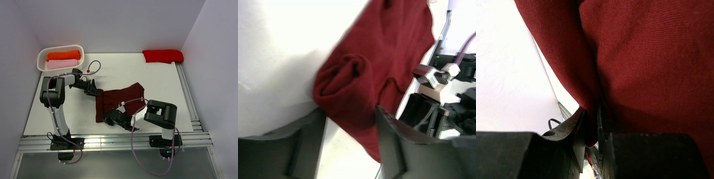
Operator: The maroon t-shirt located at (643, 55) sideways from the fingers: how far? A rough figure will do. Spell it out.
Robot: Three centimetres right
Operator: Distance of the maroon t-shirt located at (643, 55) from the lens? A rough figure will do. Spell it out.
Robot: Seven centimetres
